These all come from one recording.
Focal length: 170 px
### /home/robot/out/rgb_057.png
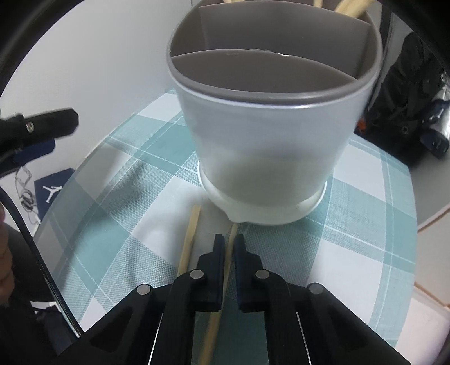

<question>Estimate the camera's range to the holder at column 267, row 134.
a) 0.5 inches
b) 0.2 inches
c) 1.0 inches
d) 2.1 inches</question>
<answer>d)</answer>
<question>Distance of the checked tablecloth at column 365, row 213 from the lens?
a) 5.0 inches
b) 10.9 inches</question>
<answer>a)</answer>
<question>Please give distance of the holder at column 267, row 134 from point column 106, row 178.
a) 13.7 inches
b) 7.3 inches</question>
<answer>b)</answer>
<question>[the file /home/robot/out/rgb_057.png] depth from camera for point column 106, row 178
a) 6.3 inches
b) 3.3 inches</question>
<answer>a)</answer>
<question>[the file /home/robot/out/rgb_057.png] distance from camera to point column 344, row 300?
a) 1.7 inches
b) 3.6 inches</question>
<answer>b)</answer>
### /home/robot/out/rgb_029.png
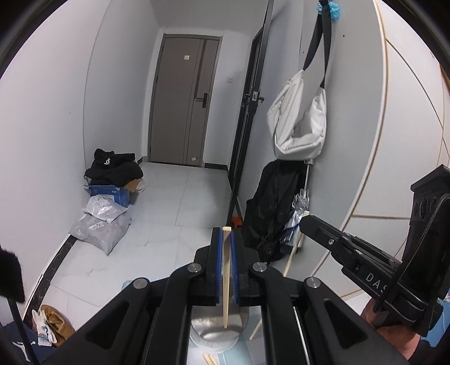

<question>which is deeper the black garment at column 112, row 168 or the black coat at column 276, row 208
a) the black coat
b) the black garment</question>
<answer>b)</answer>
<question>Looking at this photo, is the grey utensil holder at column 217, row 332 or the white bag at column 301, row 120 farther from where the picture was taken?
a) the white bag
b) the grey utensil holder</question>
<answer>a)</answer>
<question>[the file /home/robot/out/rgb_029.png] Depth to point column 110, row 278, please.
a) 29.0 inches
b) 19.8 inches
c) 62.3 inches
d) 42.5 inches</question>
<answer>a)</answer>
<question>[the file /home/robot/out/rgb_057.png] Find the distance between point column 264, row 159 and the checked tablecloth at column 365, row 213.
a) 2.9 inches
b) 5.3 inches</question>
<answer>b)</answer>
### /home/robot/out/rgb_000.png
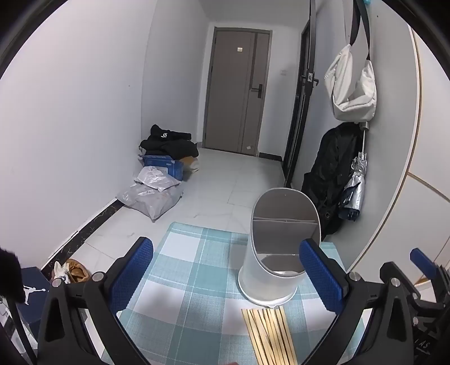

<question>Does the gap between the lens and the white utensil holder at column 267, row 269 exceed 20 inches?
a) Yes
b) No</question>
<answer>b)</answer>
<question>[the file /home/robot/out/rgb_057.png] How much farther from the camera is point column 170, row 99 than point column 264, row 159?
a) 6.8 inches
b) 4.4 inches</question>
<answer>a)</answer>
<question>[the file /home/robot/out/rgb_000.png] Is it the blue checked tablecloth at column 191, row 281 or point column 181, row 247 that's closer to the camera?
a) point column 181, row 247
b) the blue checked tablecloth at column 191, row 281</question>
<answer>b)</answer>
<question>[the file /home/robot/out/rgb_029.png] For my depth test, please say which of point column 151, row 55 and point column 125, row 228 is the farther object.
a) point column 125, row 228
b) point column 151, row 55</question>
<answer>b)</answer>
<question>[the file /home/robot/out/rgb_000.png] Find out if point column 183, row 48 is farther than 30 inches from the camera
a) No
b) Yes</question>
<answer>b)</answer>
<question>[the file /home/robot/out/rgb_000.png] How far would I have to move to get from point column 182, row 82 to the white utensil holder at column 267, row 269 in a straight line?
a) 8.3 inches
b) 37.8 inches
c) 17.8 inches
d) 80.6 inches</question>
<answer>d)</answer>
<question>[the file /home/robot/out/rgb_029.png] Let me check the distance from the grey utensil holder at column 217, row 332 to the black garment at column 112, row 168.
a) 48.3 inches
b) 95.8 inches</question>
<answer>a)</answer>
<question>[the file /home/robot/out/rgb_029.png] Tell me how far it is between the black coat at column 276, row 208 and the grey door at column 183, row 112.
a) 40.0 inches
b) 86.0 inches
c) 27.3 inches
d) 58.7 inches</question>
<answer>b)</answer>
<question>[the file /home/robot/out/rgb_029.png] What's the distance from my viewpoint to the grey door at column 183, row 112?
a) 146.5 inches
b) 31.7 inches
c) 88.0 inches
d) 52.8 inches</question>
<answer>c)</answer>
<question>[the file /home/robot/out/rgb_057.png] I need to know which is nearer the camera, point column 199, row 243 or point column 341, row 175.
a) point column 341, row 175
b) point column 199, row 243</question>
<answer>b)</answer>
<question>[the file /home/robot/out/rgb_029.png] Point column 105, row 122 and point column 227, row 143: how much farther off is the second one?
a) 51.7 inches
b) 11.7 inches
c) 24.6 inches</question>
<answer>a)</answer>
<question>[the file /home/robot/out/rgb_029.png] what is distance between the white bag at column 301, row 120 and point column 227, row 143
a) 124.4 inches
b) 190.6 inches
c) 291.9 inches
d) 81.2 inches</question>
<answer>d)</answer>
